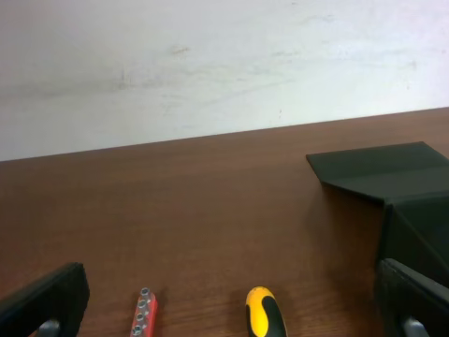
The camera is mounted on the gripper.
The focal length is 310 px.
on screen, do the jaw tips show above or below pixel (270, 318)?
above

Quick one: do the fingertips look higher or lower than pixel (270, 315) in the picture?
higher

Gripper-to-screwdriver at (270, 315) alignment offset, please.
right by 0.030 m and down by 0.136 m

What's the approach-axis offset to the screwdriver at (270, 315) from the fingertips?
roughly 0.093 m

